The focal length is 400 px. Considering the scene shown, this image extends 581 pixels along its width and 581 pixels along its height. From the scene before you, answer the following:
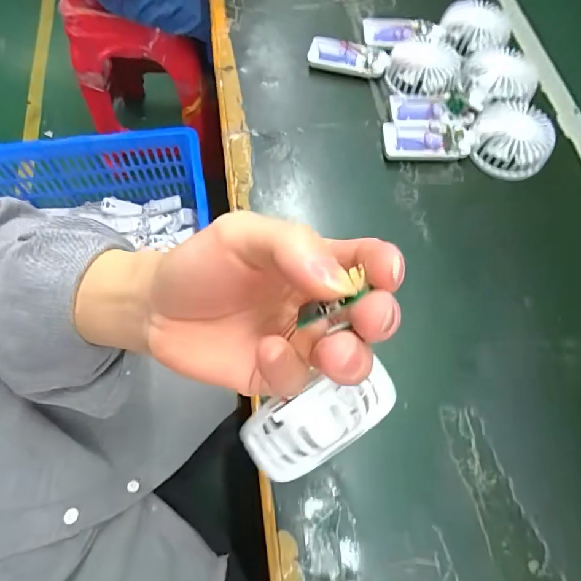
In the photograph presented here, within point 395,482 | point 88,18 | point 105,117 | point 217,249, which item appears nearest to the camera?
point 217,249

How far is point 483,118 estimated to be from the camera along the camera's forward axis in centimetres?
46.3

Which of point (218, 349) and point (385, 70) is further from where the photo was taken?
point (385, 70)

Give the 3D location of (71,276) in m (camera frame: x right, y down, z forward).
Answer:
(-0.125, -0.008, 0.232)

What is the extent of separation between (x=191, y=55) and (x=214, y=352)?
3.083 feet

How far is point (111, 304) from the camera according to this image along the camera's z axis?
20.8cm

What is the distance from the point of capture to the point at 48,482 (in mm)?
339

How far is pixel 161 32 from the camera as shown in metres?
0.881

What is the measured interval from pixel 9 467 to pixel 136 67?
1.246 m

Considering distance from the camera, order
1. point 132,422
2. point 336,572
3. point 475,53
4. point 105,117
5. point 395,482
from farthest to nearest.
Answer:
point 105,117 → point 475,53 → point 132,422 → point 395,482 → point 336,572

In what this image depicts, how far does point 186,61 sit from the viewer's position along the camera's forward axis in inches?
36.70

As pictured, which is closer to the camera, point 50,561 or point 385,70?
point 50,561

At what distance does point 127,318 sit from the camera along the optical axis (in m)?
0.205

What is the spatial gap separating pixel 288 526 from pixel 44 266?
0.839ft

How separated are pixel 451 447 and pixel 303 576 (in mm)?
155

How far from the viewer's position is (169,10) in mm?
816

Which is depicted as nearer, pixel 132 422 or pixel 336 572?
pixel 336 572

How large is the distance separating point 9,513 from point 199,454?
0.635ft

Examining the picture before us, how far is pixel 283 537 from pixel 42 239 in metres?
0.272

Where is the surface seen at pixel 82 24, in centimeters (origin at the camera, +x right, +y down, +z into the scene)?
(-44.8, -57.3, 87.3)

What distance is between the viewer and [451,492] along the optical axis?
327mm

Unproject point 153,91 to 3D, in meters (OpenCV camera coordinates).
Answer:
(-0.435, -0.635, 1.289)

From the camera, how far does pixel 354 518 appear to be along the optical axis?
318mm
